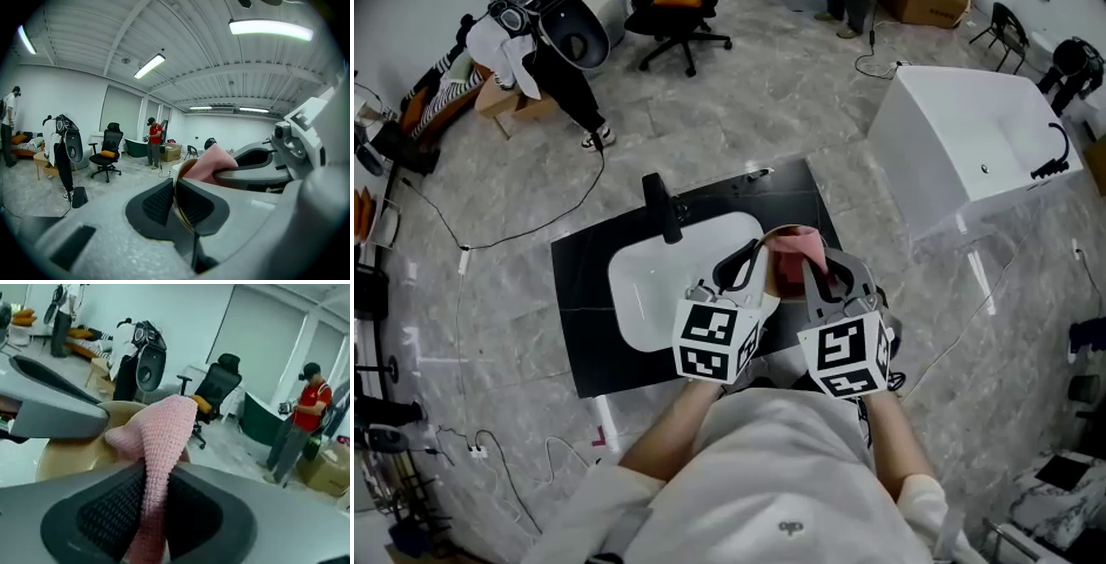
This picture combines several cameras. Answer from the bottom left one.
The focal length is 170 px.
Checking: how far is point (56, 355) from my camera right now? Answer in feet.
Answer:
8.8 ft
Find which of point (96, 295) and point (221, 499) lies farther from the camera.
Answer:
Point (96, 295)
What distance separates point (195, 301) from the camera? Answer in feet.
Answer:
9.0 ft
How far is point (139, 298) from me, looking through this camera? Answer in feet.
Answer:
9.3 ft
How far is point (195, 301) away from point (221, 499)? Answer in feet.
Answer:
11.7 ft
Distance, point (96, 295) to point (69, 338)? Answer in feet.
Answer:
3.9 ft
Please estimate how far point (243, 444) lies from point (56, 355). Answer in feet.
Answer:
12.3 ft
